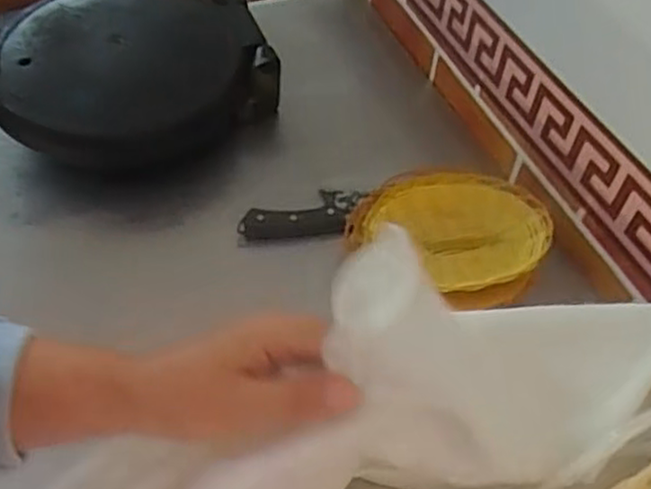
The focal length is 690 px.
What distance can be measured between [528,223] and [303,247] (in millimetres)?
252

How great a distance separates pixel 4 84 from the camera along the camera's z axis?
82.6cm

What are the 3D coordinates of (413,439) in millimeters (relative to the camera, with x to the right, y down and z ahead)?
(47, 105, 389)

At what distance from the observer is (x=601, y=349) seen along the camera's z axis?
1.919ft

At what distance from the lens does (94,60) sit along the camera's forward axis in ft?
2.799

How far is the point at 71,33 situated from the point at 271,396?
680 mm

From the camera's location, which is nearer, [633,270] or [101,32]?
[633,270]

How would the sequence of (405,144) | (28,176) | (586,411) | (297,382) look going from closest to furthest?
(297,382), (586,411), (28,176), (405,144)

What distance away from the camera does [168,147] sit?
31.04 inches

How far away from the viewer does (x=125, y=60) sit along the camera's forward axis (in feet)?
2.821

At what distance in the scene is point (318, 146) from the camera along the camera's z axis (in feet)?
3.177

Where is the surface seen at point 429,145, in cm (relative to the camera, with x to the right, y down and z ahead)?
(14.2, -13.8, 95.3)

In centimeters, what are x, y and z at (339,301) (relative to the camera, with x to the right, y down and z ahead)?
(0.7, 2.9, 36.5)

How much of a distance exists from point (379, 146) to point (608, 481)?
0.536 metres

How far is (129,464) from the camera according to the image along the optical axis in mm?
436

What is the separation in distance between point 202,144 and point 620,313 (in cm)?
46.2

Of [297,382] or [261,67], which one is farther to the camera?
[261,67]

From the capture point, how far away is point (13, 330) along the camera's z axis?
0.398 meters

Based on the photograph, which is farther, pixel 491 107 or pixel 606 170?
pixel 491 107

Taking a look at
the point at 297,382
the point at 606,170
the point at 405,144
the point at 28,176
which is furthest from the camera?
the point at 405,144

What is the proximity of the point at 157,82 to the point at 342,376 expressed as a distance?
606 millimetres

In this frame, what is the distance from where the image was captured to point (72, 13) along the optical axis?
2.915 ft

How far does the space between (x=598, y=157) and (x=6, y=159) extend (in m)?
0.688
